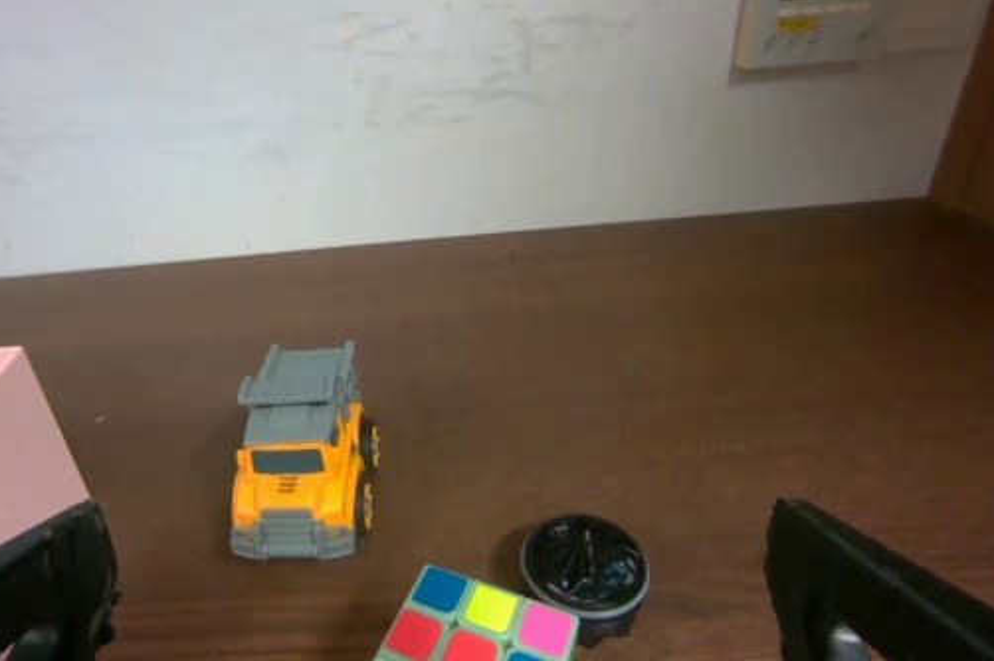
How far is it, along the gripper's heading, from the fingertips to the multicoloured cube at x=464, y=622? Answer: Approx. 7.6 cm.
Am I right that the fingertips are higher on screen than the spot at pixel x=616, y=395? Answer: No.
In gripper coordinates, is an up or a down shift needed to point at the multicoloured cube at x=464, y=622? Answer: Down.
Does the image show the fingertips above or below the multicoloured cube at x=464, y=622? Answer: Above.
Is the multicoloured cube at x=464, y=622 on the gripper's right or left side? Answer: Right.
